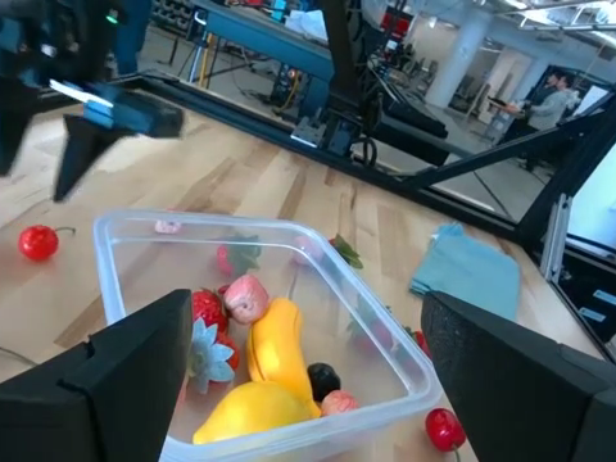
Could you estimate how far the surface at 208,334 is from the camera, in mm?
Maybe 251 millimetres.
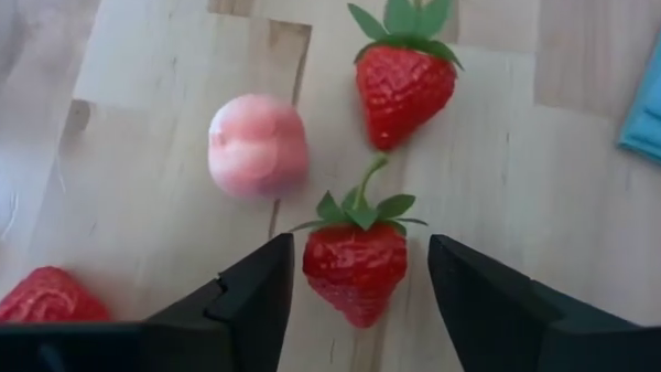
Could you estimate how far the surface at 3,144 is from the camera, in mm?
Maybe 136 millimetres.
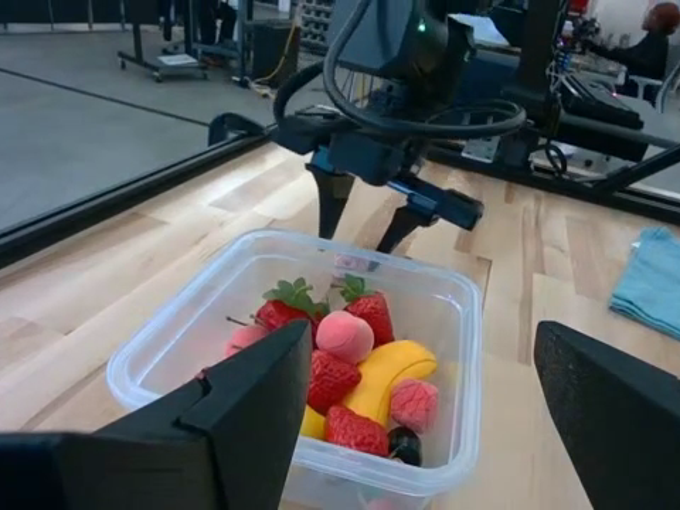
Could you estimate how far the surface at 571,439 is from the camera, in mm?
Maybe 86 millimetres.
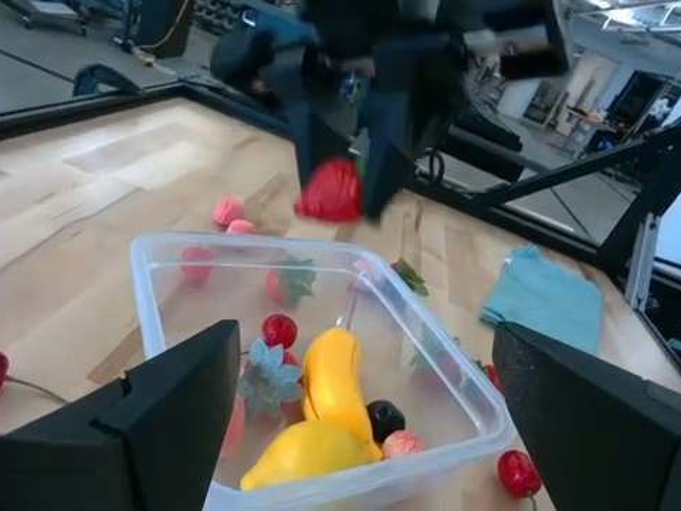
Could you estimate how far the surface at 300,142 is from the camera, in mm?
Maybe 221 millimetres.
